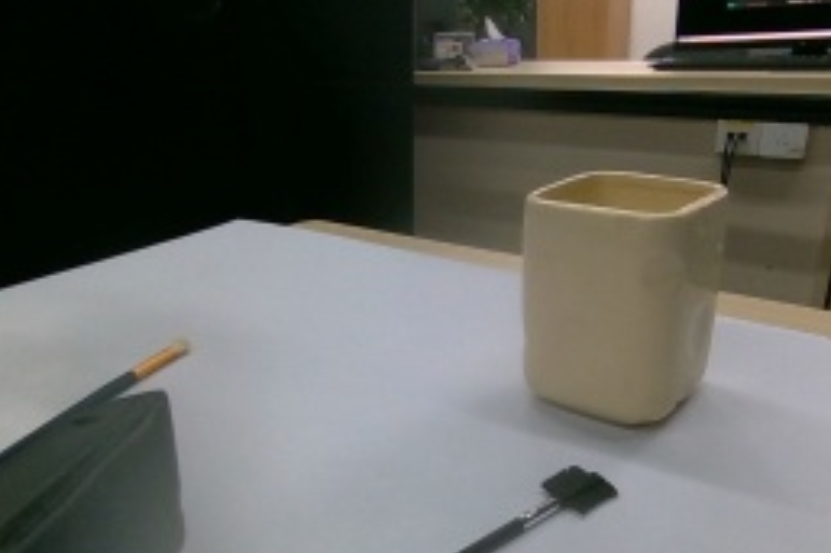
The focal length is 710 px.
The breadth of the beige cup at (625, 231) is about 9 centimetres.
